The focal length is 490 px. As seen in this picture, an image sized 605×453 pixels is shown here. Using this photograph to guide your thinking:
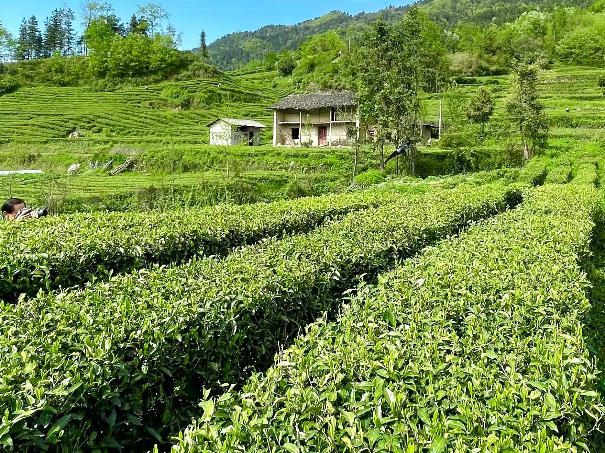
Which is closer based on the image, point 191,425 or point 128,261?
point 191,425

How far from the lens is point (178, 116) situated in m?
57.1

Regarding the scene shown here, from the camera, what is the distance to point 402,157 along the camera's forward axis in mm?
33622

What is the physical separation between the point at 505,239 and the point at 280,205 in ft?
25.0

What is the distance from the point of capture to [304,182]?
28227 mm

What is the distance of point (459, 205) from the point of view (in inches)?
478

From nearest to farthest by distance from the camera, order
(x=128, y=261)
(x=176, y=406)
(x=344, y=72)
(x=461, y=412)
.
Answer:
1. (x=461, y=412)
2. (x=176, y=406)
3. (x=128, y=261)
4. (x=344, y=72)

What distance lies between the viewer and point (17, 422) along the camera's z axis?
3623 millimetres

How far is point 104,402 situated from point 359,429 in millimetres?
2332

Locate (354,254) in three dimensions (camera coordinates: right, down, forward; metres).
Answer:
(0.87, 0.31, 7.62)

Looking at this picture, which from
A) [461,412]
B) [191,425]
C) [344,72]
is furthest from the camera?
[344,72]

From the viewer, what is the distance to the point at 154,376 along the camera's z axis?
4.81 metres

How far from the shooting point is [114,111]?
57.7 meters

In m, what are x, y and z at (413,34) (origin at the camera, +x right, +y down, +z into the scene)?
(7.81, -13.47, 31.56)

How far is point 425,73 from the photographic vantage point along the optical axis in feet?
166

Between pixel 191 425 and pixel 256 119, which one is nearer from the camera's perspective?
pixel 191 425

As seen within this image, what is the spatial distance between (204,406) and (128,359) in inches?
64.2

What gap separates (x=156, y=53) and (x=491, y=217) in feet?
256

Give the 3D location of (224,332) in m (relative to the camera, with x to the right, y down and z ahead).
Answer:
(-0.68, 0.94, 5.50)

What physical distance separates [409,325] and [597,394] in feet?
4.81

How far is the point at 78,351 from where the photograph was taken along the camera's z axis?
4.45 meters

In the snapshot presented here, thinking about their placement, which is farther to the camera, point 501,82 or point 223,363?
point 501,82

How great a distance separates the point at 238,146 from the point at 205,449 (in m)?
40.5
